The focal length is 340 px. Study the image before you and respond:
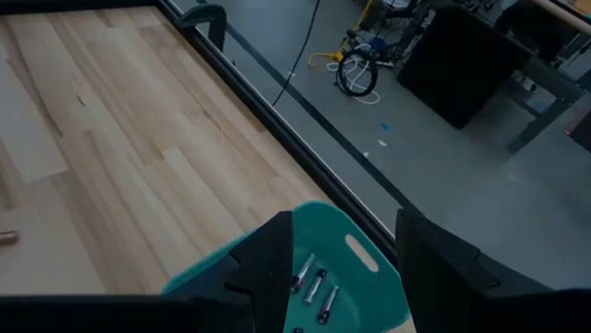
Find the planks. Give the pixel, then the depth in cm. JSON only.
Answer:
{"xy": [106, 175], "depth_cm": 38.7}

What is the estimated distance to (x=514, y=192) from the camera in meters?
2.038

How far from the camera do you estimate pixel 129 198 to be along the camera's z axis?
37.7 centimetres

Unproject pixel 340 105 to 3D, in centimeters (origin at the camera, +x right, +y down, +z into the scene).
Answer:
(27.9, -37.3, 205.6)

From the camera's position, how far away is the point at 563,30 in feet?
6.711

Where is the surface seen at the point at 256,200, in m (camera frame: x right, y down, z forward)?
(-0.049, 0.043, 0.425)

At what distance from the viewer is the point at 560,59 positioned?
2126 millimetres

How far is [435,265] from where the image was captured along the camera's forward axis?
0.241ft

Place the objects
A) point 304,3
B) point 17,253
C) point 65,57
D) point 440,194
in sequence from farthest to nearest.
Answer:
point 304,3
point 440,194
point 65,57
point 17,253

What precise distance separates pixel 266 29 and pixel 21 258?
2307mm

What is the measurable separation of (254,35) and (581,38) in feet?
6.657

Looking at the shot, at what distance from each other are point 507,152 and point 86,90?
101.30 inches

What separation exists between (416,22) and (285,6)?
103.2cm

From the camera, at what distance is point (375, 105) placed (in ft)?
7.116

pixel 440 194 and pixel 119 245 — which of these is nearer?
pixel 119 245

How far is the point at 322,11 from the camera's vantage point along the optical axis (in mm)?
2806

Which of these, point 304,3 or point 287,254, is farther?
point 304,3

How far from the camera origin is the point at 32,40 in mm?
483
